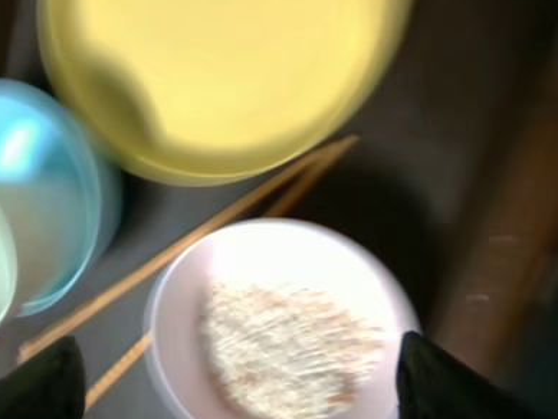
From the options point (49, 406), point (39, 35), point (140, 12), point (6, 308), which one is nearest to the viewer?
point (49, 406)

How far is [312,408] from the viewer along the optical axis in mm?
249

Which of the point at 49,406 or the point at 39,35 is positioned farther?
the point at 39,35

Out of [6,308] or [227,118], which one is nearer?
[6,308]

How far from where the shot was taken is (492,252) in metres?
0.237

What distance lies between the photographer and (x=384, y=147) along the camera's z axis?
0.237 m

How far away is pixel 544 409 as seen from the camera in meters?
0.240

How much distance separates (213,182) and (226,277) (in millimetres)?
52

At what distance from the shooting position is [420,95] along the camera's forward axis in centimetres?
23.1

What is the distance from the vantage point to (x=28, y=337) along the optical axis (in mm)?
296

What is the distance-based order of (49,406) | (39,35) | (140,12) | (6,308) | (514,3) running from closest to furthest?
(49,406) → (6,308) → (514,3) → (140,12) → (39,35)

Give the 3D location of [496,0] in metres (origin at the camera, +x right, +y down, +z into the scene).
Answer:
(0.098, -0.094, 0.219)

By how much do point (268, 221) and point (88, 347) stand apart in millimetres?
150

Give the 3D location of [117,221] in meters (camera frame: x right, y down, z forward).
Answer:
(-0.092, 0.007, 0.257)

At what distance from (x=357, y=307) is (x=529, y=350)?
84mm

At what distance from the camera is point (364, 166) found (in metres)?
0.240

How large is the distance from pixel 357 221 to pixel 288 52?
3.63 inches

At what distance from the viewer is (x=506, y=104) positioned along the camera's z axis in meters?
0.224

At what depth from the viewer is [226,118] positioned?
247 mm

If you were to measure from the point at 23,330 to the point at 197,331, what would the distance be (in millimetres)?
131

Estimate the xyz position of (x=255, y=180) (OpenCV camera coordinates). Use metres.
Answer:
(-0.013, -0.016, 0.252)

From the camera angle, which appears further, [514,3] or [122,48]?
[122,48]

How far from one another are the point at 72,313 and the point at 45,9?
18.1 cm
